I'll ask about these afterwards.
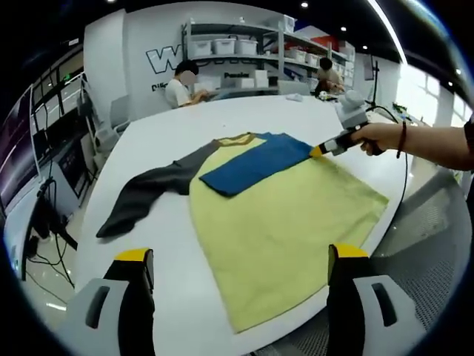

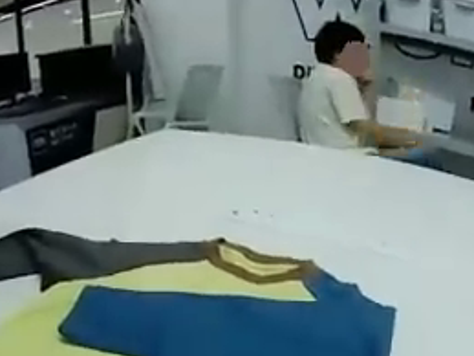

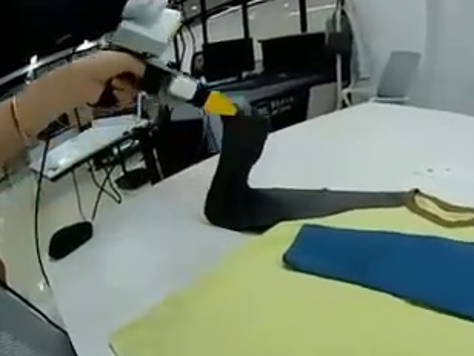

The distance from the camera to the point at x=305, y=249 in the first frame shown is 191mm.
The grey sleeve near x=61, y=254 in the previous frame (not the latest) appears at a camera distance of 437mm.
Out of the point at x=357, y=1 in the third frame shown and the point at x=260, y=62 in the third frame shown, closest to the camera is the point at x=357, y=1 in the third frame shown.
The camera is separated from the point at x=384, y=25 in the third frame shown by 2204mm.
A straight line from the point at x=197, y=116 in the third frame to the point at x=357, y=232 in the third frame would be 2367mm long.
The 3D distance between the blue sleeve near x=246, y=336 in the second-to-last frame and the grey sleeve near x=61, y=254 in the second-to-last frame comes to 262mm.
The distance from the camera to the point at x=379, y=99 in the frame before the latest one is 1986mm.
